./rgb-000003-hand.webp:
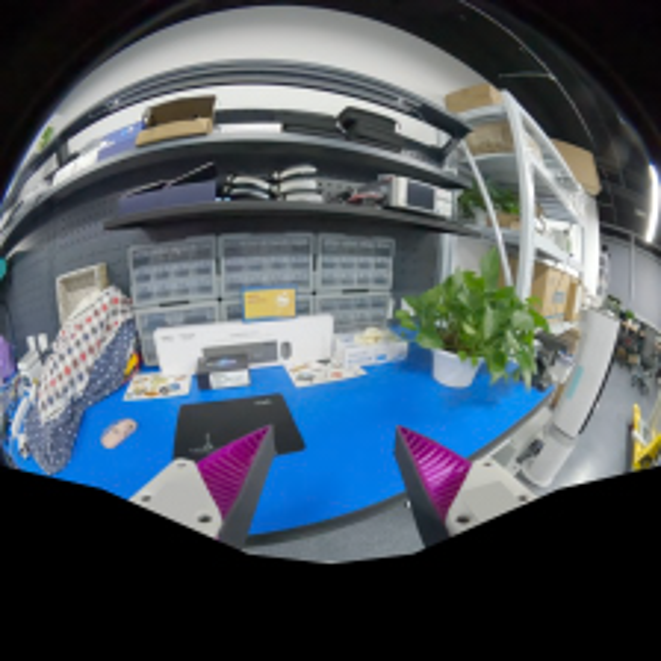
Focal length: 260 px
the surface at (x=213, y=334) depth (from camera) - 67.1cm
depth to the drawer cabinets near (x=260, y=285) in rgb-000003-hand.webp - 74.1cm
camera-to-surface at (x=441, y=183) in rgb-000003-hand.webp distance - 89.5cm
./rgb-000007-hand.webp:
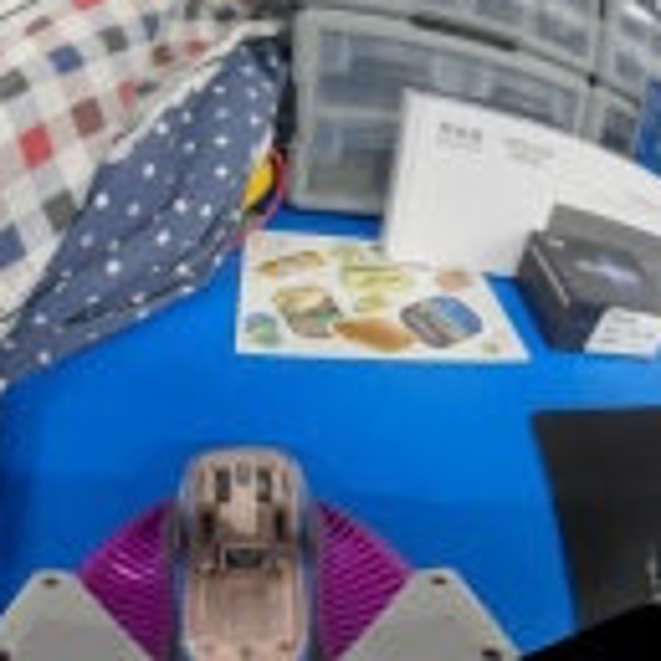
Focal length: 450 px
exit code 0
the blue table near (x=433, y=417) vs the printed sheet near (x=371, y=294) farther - The printed sheet
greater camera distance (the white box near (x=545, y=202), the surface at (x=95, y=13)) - The white box near (x=545, y=202)
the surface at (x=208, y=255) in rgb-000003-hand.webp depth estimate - 65.3cm
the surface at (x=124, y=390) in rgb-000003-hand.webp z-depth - 54.3cm
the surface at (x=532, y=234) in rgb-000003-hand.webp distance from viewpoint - 63.7cm
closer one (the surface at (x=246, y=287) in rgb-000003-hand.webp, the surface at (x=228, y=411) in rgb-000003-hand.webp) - The surface at (x=228, y=411) in rgb-000003-hand.webp
